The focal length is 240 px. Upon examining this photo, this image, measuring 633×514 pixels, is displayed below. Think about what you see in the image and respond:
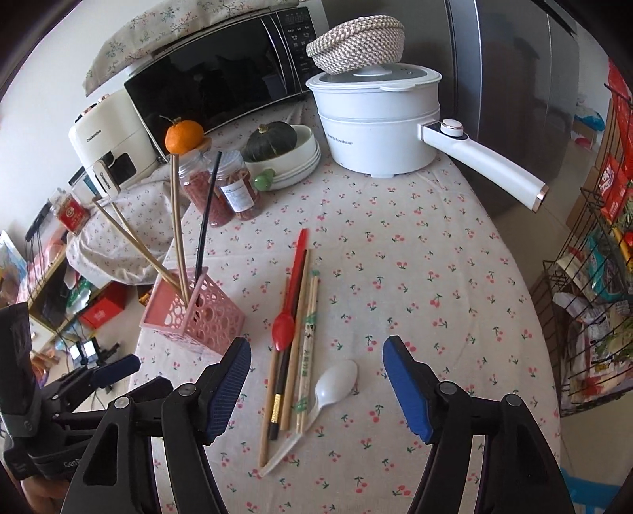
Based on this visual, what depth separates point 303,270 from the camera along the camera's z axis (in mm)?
327

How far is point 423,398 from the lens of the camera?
0.071 meters

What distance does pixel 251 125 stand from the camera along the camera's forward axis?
523 millimetres

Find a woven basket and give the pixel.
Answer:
(356, 43)

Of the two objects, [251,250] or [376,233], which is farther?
[251,250]

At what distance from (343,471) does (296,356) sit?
13.7 cm

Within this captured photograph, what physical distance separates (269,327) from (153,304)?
145mm

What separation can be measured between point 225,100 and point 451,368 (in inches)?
25.49

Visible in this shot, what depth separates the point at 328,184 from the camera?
42.1 centimetres

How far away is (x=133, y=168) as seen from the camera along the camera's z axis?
47.0cm

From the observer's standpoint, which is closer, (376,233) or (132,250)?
(376,233)

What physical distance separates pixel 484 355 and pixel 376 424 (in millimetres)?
136

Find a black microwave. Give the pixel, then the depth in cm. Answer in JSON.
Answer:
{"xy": [213, 87], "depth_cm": 38.3}

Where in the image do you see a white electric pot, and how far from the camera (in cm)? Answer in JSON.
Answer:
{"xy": [376, 127], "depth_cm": 30.7}

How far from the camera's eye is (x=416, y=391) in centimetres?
7.5

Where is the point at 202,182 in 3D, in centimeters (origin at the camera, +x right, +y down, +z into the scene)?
(-19.0, -15.8, 34.6)

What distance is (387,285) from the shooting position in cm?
28.8

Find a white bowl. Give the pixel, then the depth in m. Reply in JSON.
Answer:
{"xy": [304, 154], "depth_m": 0.390}

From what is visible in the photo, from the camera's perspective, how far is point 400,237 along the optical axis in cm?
32.2

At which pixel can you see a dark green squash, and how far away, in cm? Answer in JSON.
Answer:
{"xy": [271, 140], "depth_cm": 38.0}

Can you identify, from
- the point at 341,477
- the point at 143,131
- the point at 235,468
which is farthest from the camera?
the point at 143,131

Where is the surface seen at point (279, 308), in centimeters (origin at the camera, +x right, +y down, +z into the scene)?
(-4.9, 3.8, 30.4)
